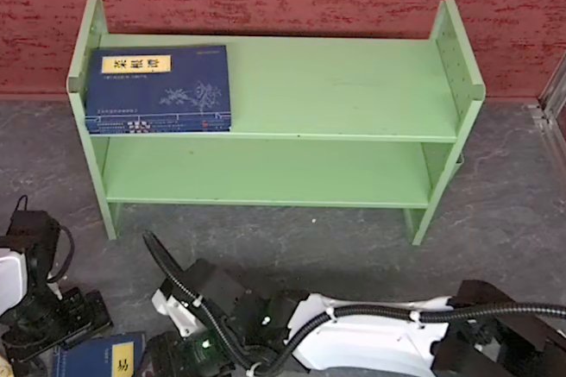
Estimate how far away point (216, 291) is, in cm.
69.2
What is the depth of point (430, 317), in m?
0.532
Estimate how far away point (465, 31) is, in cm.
82.1
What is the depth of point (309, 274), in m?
1.001
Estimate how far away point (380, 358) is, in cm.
56.9
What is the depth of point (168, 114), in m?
0.794
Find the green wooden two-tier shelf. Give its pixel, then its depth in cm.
(381, 119), 81.3 cm
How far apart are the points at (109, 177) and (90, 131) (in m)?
0.170
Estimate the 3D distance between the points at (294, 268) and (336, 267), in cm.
6.9
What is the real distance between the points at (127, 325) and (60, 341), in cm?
15.8
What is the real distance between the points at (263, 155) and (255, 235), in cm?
14.2
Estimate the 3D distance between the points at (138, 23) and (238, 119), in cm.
39.6
